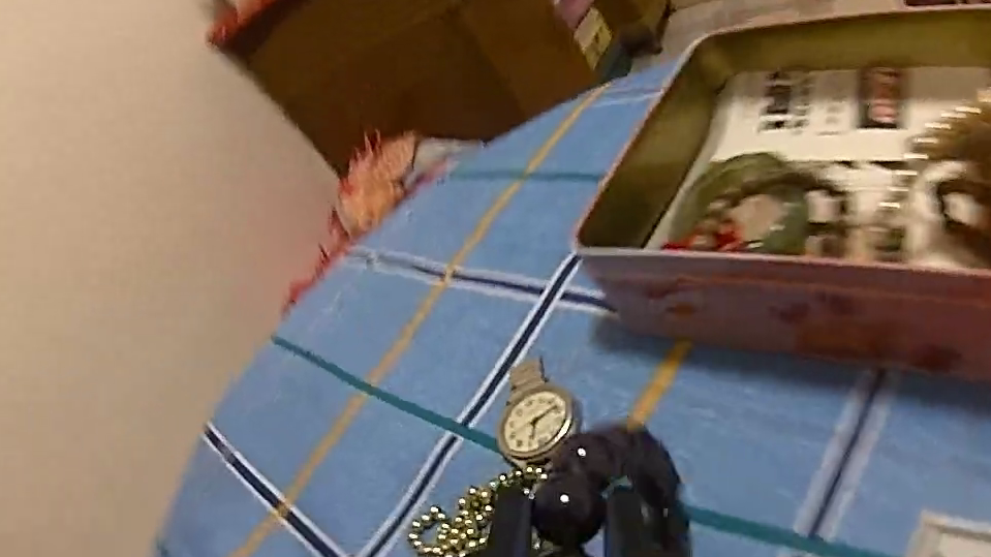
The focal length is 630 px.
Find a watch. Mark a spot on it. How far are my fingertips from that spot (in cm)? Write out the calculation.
Where the fingertips would meet: at (564, 520), depth ~ 12.9 cm
Watch: at (539, 412), depth ~ 24.8 cm
Forward = object depth - fingertip depth = 24.8 - 12.9 = 11.9 cm
Right of the fingertips ~ -0.9 cm
Down from the fingertips ~ -1.0 cm
Straight-line distance = sqrt(forward**2 + right**2 + down**2) = sqrt(11.9**2 + (-0.9)**2 + (-1.0)**2) = 12.0 cm
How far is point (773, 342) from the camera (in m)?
0.206
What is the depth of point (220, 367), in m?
1.172
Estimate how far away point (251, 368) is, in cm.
39.9
